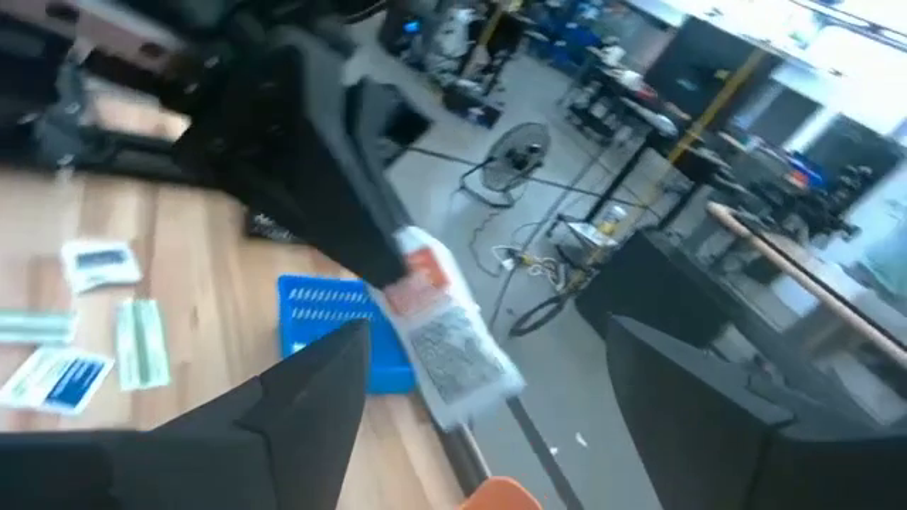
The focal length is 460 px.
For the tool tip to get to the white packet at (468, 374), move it 0 centimetres to the left, 3 centimetres down and 3 centimetres forward.
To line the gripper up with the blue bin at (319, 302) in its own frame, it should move 14 centimetres to the left and 15 centimetres down.
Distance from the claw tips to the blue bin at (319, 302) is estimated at 39 centimetres.
